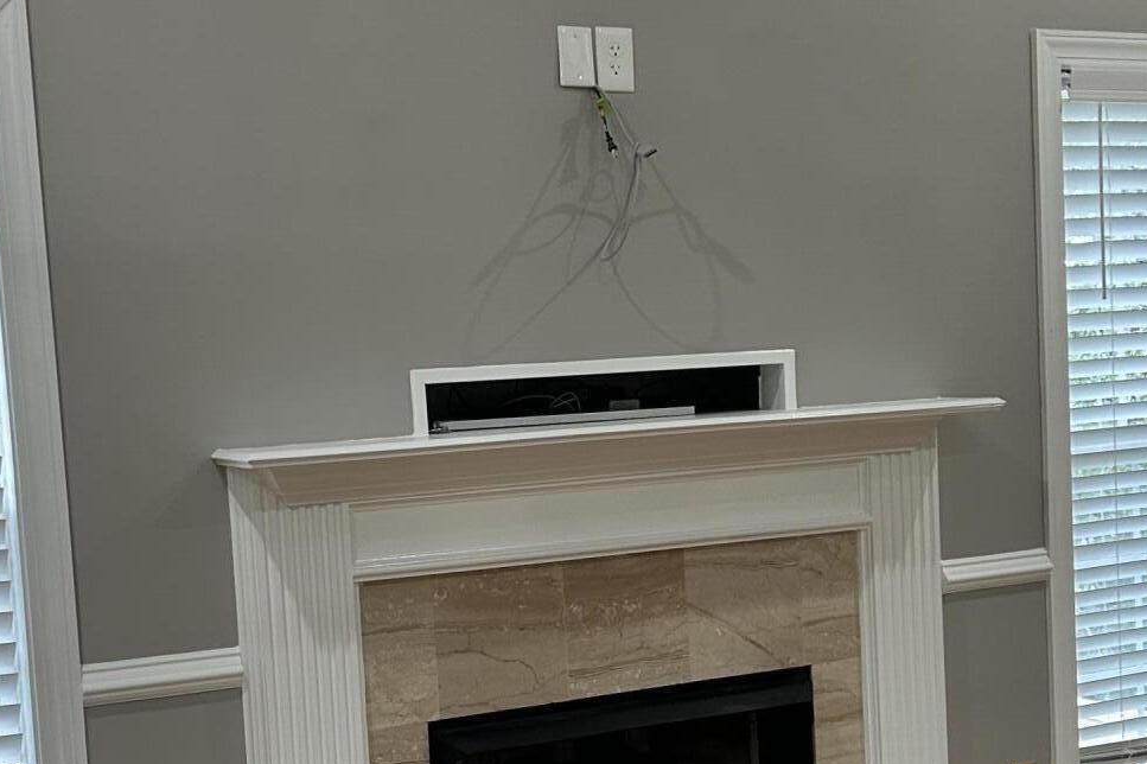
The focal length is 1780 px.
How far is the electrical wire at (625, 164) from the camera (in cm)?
375.9
